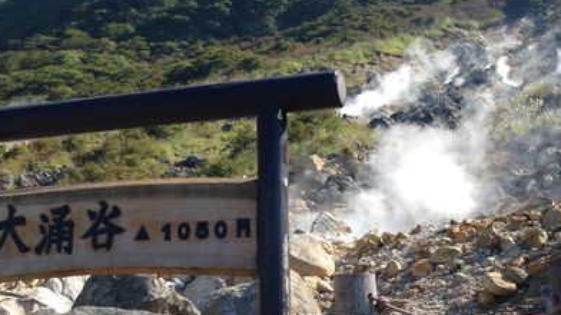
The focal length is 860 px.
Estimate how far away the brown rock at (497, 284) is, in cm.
751.2
